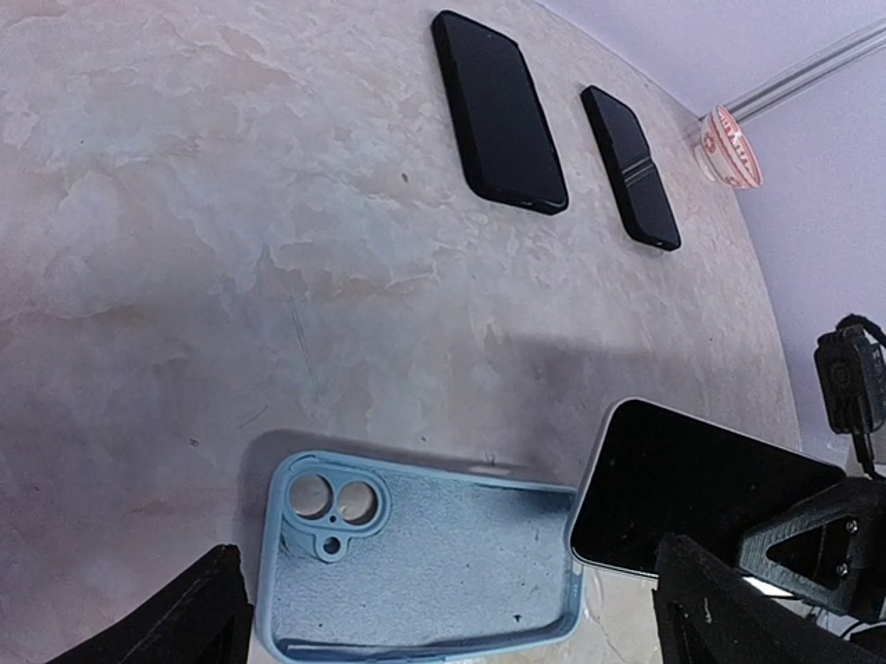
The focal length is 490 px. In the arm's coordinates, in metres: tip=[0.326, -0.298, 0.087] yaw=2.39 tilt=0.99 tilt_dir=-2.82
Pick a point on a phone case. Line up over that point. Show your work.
Phone case: pixel (641, 197)
Spot straight below the gripper: (315, 549)
Gap right in the image ≈ 0.237 m
Gap up in the image ≈ 0.238 m
Image right, in the arm's axes = (cos(yaw), sin(yaw)) = (cos(2.39), sin(2.39)) = (-0.731, 0.683)
Image up, in the arm's axes = (-sin(yaw), cos(yaw)) = (-0.683, -0.731)
Move = gap right × image right + gap up × image up = 0.237 × (-0.731, 0.683) + 0.238 × (-0.683, -0.731) = (-0.336, -0.012) m
New position = tip + move = (0.326, -0.298) + (-0.336, -0.012) = (-0.010, -0.310) m
Distance to move = √((-0.336)² + (-0.012)²) = 0.336 m
Lined up before the move (within 0.02 m)? 0.336 ≥ 0.02, so no
